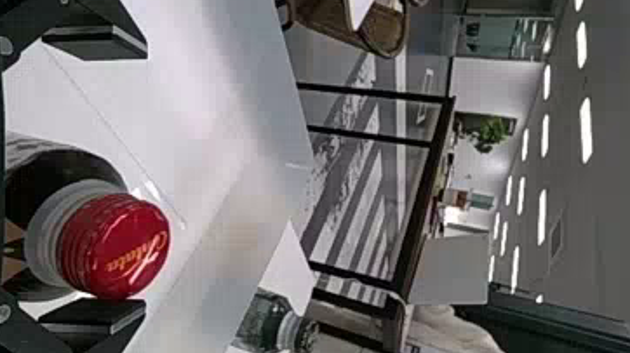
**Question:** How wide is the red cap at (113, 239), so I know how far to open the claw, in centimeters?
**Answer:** About 3.9 centimeters.

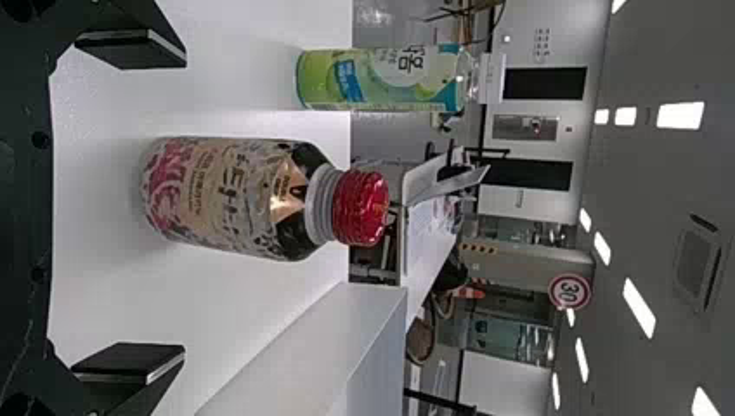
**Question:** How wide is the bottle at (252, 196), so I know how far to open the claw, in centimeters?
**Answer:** About 5.7 centimeters.

